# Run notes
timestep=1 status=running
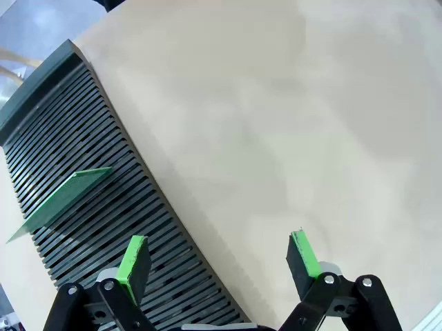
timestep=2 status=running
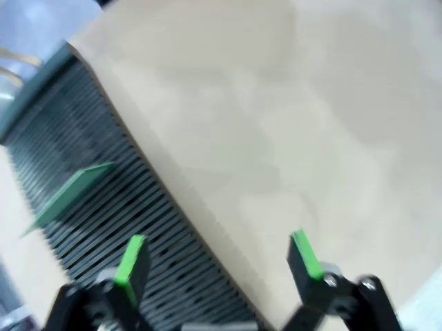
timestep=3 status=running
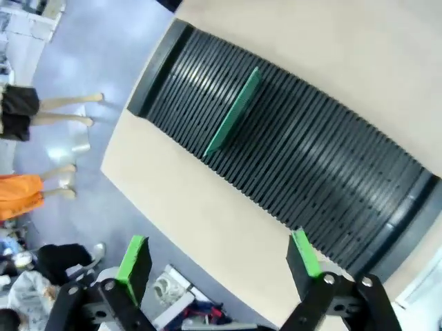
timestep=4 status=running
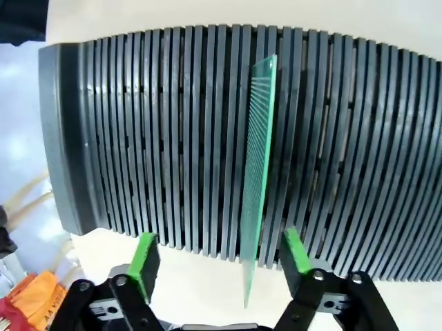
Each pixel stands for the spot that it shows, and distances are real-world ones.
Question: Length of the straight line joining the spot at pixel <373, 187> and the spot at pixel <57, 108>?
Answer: 24.8 centimetres

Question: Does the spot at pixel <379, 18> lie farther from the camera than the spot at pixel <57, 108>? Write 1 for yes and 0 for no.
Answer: 0

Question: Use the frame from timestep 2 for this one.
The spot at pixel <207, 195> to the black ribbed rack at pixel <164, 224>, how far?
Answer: 5.6 centimetres

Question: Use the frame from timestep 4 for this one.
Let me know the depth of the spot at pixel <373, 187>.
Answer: 14.9 centimetres

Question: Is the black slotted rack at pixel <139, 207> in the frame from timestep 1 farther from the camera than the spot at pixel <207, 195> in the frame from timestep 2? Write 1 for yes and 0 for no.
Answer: 0

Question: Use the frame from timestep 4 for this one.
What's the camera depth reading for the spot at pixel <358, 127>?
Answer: 14.0 centimetres

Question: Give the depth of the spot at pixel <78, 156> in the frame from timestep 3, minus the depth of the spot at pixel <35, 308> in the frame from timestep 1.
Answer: 171.6 centimetres

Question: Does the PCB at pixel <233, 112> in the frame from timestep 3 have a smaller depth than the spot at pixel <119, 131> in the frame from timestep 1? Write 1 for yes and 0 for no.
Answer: 0

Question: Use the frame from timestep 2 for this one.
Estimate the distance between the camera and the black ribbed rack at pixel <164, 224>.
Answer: 25.6 centimetres

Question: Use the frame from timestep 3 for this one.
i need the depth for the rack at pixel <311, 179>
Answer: 31.5 centimetres

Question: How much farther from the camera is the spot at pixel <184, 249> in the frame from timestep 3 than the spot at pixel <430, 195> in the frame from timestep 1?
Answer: 20.9 centimetres

